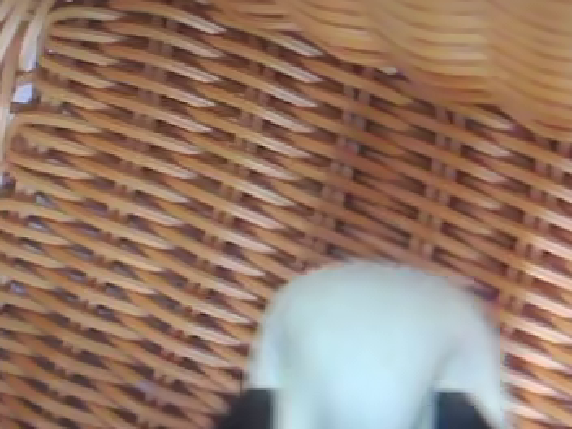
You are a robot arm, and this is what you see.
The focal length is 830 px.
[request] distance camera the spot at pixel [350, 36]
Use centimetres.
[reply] Around 16 cm
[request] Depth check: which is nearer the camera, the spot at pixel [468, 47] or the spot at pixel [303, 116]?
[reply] The spot at pixel [468, 47]
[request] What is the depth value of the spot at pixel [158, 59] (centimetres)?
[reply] Around 18 cm
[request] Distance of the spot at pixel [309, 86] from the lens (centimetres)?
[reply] Around 17 cm
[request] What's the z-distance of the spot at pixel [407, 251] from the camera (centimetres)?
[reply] Around 17 cm
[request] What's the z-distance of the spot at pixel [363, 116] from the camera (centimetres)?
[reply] Around 17 cm
